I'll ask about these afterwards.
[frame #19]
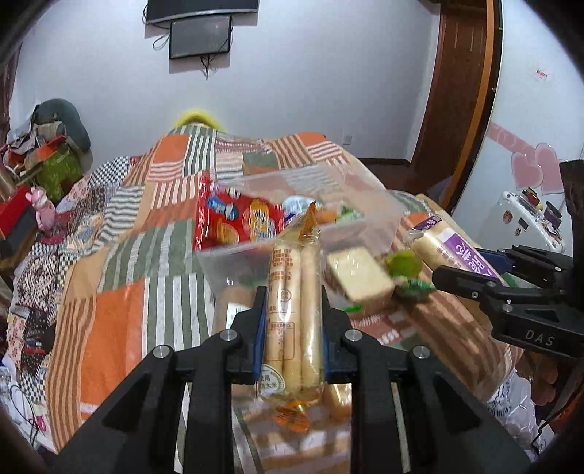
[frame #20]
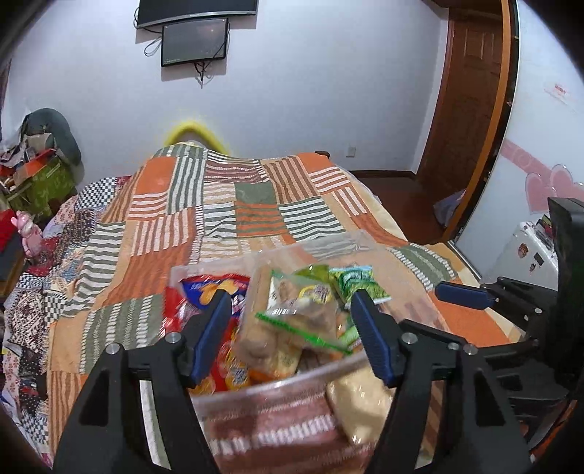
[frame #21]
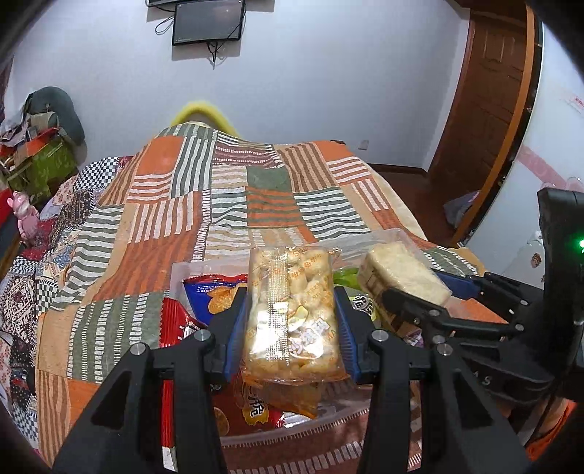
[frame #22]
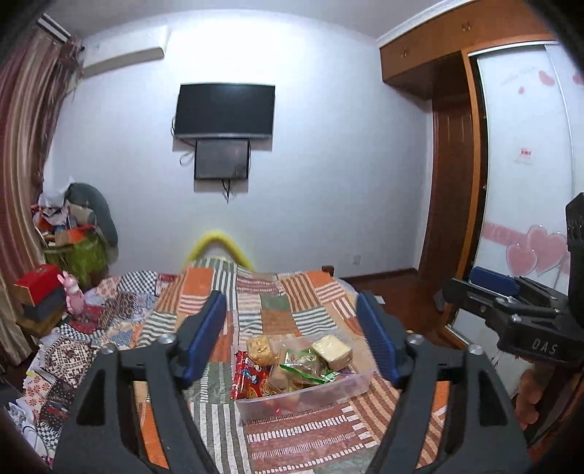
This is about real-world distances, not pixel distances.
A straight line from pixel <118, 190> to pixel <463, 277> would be 253.3 cm long.
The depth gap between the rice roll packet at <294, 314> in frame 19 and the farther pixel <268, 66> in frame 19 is 113.1 cm.
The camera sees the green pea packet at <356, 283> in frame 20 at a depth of 25.1 cm.
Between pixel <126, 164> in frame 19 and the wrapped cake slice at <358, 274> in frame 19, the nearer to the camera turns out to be the wrapped cake slice at <358, 274> in frame 19.
